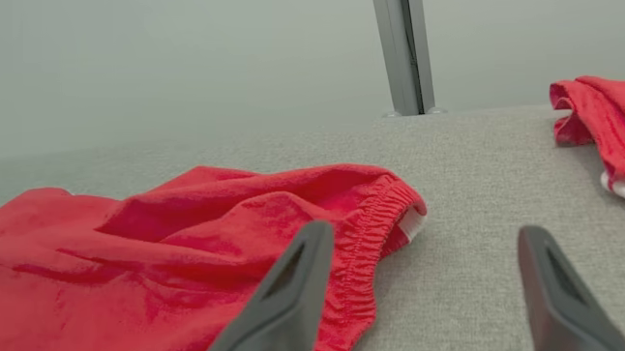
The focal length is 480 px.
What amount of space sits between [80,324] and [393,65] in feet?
1.805

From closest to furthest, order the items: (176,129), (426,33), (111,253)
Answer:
(111,253) < (426,33) < (176,129)

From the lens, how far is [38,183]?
46.4cm

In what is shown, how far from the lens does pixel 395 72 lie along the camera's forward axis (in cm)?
68.9

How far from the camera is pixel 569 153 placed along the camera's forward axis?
283 mm

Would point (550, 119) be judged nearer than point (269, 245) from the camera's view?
No

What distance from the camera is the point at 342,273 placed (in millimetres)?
211

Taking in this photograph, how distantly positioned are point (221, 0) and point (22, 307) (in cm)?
56.4

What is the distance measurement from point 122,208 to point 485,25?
52.6cm

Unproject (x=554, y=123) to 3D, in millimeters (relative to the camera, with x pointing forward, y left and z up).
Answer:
(307, -167, 39)

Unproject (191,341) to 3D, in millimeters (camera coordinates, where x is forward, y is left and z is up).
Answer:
(189, 44, -62)

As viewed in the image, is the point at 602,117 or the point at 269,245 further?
the point at 602,117

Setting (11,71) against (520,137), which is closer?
(520,137)

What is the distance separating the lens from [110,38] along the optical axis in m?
0.809

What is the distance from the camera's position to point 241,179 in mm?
249

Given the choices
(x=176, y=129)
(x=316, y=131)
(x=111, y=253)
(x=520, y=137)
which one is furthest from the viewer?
(x=176, y=129)

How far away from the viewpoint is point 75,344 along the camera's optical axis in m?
0.226

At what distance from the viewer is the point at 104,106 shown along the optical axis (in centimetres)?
88.4

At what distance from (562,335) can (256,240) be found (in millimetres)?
166

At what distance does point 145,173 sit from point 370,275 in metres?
0.271

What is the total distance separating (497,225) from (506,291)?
0.161 ft

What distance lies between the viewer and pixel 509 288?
0.650 feet

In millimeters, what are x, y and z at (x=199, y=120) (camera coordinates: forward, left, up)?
(837, 173, 89)
